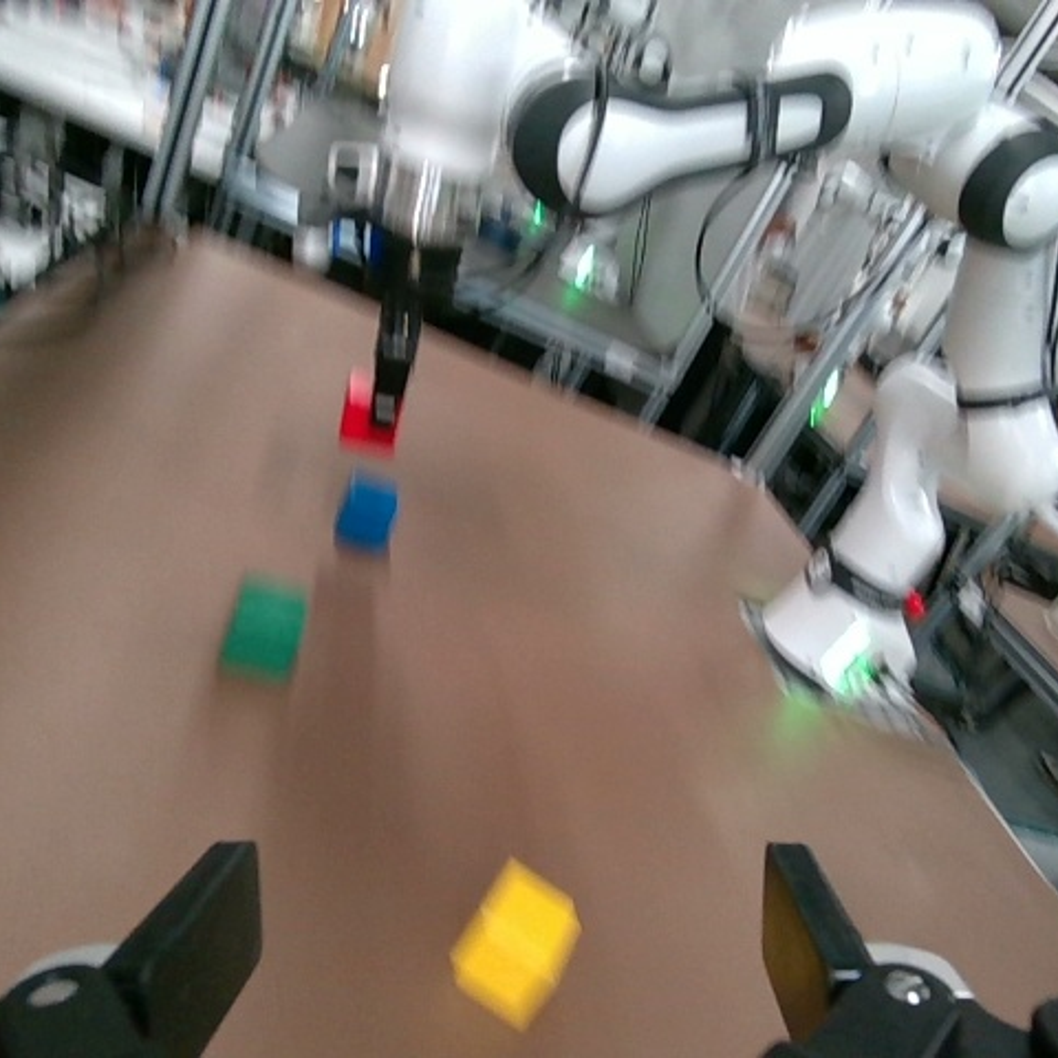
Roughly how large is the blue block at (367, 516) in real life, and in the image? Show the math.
Real size ≈ 7.3 cm
Edge pixels: (358, 548), (378, 478)
Size in the image = √((378 − 358)² + (548 − 478)²) = 73 px
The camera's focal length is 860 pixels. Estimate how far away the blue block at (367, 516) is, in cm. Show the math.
Depth = focal length × real size / size in the image = 860 × 7.3 / 73 = 86.0 cm
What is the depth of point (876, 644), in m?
1.061
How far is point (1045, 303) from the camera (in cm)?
84.0
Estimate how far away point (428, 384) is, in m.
1.325
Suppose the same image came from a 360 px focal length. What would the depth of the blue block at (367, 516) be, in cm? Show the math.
Depth = focal length × real size / size in the image = 360 × 7.3 / 73 = 36.0 cm
